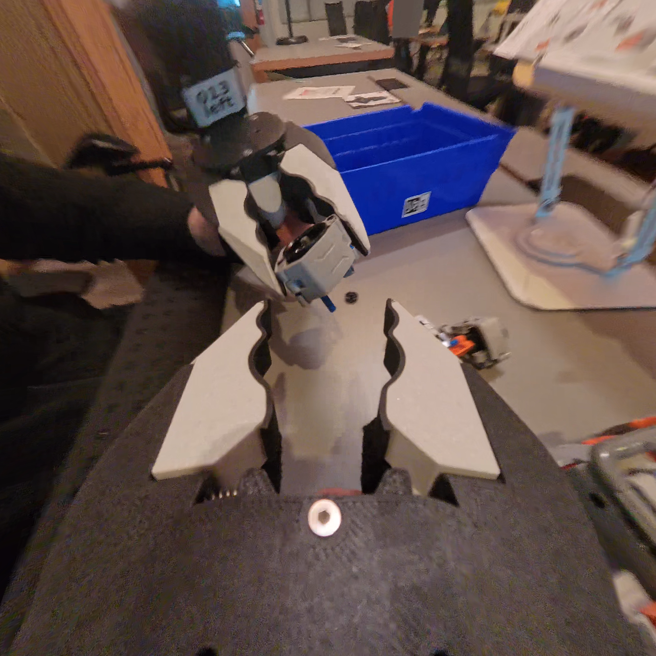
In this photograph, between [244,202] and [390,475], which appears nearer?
[390,475]

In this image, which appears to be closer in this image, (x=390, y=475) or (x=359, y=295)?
(x=390, y=475)

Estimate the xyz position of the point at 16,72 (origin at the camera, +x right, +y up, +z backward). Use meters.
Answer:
(-0.504, 0.414, -0.445)

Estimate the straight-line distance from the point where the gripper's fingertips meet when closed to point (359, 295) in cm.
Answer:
19.1

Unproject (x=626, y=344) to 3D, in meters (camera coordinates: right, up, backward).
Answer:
(0.293, -0.016, -0.270)

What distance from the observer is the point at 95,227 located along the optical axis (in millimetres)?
366

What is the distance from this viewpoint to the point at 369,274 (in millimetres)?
361

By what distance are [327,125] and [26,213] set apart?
432 millimetres

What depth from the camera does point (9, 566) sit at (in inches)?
9.31

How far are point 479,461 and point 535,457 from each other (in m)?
0.014

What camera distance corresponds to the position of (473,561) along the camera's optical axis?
44 millimetres

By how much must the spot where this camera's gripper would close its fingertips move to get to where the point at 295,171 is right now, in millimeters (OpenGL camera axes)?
(-23, 92, -36)

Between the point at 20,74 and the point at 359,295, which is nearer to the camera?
the point at 359,295

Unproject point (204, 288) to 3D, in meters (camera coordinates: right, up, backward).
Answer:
(-0.149, 0.048, -0.333)

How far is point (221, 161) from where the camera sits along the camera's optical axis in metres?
0.198

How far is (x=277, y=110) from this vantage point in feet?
3.376

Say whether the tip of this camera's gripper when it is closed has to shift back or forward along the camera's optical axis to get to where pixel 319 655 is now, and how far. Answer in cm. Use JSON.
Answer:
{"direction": "back", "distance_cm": 11.6}

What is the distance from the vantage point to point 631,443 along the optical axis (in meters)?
0.108

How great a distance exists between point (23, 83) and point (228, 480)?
0.761m

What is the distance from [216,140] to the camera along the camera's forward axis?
209 mm

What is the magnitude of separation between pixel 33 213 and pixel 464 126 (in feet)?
1.996

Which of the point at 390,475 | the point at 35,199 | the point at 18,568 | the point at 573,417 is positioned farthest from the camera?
the point at 35,199

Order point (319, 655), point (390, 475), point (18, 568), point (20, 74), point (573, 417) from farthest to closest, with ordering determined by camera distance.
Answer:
point (20, 74)
point (573, 417)
point (18, 568)
point (390, 475)
point (319, 655)

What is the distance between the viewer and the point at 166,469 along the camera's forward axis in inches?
2.39

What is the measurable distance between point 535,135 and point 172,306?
0.855 metres

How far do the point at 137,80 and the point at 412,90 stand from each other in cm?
98.7

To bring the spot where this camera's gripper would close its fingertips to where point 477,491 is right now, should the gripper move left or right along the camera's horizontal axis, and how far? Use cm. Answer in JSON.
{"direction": "right", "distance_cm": 3.1}
